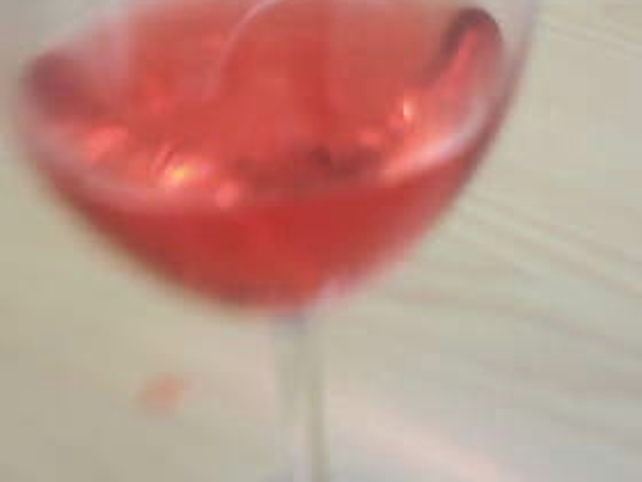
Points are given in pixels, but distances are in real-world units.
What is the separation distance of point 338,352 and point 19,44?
0.247 metres

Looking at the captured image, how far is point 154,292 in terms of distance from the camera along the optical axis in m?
0.308

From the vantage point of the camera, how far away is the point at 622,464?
0.815 feet

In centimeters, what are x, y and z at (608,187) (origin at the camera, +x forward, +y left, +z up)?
(33.4, -9.1, 1.7)

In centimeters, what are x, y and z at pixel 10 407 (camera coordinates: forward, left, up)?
(27.5, 8.1, -4.3)

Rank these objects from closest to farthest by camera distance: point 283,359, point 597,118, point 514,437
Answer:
1. point 514,437
2. point 283,359
3. point 597,118

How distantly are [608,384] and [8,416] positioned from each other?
0.152 meters

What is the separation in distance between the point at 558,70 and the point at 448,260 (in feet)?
0.403

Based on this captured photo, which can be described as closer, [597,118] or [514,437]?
[514,437]

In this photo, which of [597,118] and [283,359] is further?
[597,118]

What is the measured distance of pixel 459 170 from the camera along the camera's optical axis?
1.095 feet

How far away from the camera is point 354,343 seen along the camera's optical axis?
0.285m

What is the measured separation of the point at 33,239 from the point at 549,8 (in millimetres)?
237

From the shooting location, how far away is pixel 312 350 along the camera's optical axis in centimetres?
28.5

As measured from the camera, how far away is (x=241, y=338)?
0.951 feet

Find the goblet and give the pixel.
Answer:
[269, 136]

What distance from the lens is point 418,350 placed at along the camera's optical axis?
28.2 cm

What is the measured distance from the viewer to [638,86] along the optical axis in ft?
1.255
